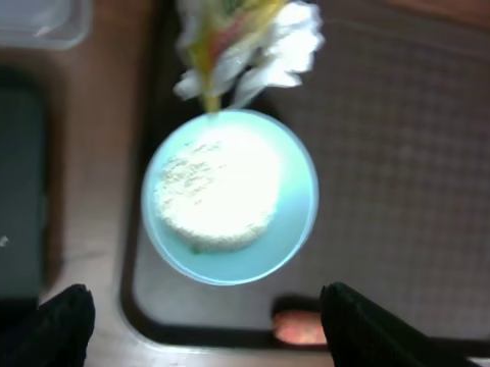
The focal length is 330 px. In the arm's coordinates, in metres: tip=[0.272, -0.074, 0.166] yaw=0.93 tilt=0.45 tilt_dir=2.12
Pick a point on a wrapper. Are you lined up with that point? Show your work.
Wrapper: at (223, 30)
Where the gripper would land: (166, 221)
Gap right in the image: about 0.035 m
Gap up in the image: about 0.131 m
Image right, in the arm's axes = (cos(yaw), sin(yaw)) = (cos(0.93), sin(0.93)) = (0.598, 0.802)
Image up, in the arm's axes = (-sin(yaw), cos(yaw)) = (-0.802, 0.598)
Move = gap right * image right + gap up * image up = 0.035 * (0.598, 0.802) + 0.131 * (-0.802, 0.598) = (-0.084, 0.106) m
Target = tip + move = (0.272, -0.074) + (-0.084, 0.106) = (0.188, 0.032) m
Distance to move = sqrt((-0.084)^2 + 0.106^2) = 0.135 m
Lined up (within 0.02 m)? 0.135 >= 0.02, so no
